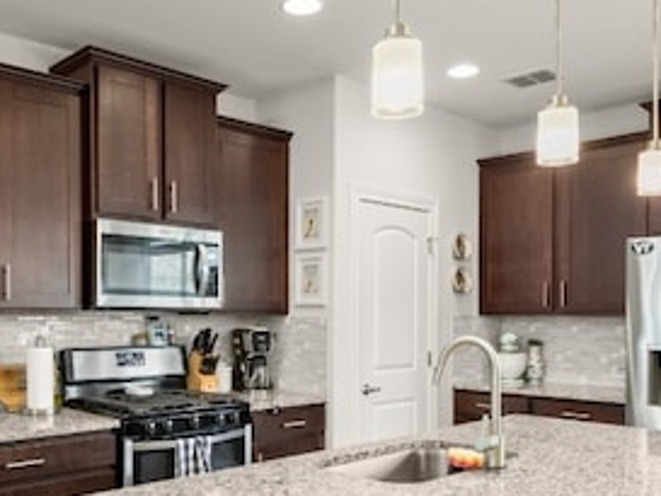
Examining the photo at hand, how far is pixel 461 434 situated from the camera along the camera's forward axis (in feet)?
8.44

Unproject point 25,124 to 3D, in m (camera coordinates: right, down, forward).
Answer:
(-1.38, -0.56, 3.25)

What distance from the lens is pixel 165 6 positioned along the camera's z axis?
3246mm

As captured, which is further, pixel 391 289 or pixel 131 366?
pixel 391 289

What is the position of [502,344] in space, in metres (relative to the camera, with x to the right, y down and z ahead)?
(1.18, 0.69, 5.30)

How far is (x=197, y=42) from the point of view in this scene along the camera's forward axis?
3.68m

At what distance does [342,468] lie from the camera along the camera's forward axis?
209cm

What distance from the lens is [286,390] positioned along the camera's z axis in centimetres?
434

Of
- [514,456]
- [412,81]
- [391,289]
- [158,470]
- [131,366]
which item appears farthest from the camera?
[391,289]

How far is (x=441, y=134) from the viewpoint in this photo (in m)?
5.11

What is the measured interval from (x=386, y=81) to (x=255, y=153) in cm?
262

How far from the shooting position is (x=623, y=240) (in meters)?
4.71

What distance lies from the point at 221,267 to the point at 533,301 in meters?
2.19

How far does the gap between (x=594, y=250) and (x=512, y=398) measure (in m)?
1.05

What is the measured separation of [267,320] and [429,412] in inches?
48.4

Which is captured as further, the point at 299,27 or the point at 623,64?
the point at 623,64

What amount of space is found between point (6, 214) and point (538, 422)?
2.39m

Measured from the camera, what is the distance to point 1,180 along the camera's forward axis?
3.15 metres

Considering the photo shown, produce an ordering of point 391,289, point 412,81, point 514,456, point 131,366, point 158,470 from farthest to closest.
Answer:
1. point 391,289
2. point 131,366
3. point 158,470
4. point 514,456
5. point 412,81

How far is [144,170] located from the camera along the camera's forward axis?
362cm

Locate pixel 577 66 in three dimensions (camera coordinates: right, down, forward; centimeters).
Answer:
(131, -97, 428)

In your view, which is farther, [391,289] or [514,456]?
[391,289]

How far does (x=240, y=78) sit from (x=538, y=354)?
9.10 feet
